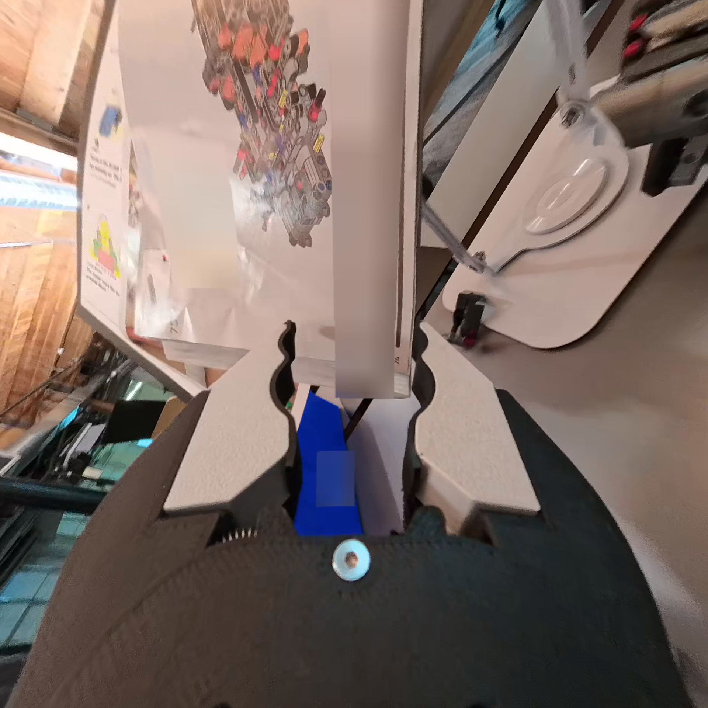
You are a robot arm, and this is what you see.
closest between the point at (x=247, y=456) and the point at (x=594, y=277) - The point at (x=247, y=456).
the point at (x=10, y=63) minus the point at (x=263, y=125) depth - 2572 mm.
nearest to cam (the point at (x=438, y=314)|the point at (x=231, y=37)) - The point at (x=231, y=37).
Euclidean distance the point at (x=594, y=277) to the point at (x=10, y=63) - 4901 mm.
